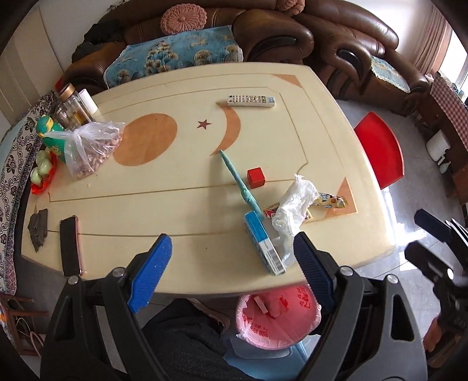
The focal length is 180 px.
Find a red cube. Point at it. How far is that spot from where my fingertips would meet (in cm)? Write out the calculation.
Where the fingertips would meet: pixel (233, 235), depth ≈ 13.1 cm
Red cube: pixel (256, 177), depth ≈ 35.6 cm
Forward = object depth - fingertip depth = 35.6 - 13.1 = 22.5 cm
Right of the fingertips ≈ 4.4 cm
Down from the fingertips ≈ -5.8 cm
Total distance = √(forward² + right² + down²) = √(22.5² + 4.4² + (-5.8)²) = 23.6 cm
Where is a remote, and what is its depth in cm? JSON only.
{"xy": [251, 100], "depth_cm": 47.3}
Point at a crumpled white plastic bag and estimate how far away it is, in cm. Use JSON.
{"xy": [295, 205], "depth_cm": 30.5}
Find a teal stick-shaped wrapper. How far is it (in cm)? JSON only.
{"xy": [238, 181], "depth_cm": 35.0}
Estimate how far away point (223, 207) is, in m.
0.362
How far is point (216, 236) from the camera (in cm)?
33.7
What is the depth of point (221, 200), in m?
0.368
